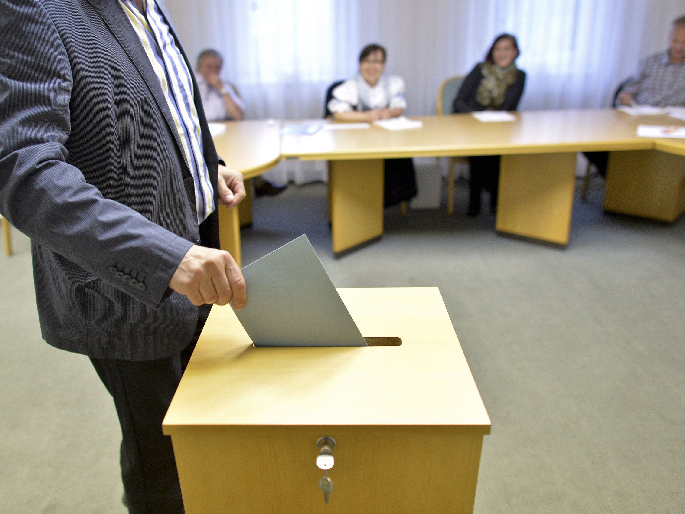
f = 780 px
Question: Could you tell me whether the gray ballot paper located at (295,301) would fit into a gap 0.3 meters wide?
Answer: yep

Question: Could you tell me whether the ballot box lock located at (325,464) would fit into a gap 0.01 meters wide?
Answer: nope

Question: Roughly how far is the ballot box lid located at (336,373) from the ballot box lock located at (325,464) in the actual scene in m? Use a full sentence.
Answer: Measured point to point, the ballot box lid located at (336,373) and the ballot box lock located at (325,464) are 0.128 meters apart.

Question: How long is the ballot box lid, measured along its longest visible side in m? Use a full sentence.
Answer: The longest side of the ballot box lid is approximately 0.400 meters.

Question: what is distance of the ballot box lid to the camera
Measure in m. Use a full sentence.
Answer: The z-distance from the camera to the ballot box lid is 1.091 meters.

Question: how big is the ballot box lock located at (325,464) lengthwise
Measure in m. Use a full sentence.
Answer: Measured along its longest side, the ballot box lock located at (325,464) is about 0.088 meters.

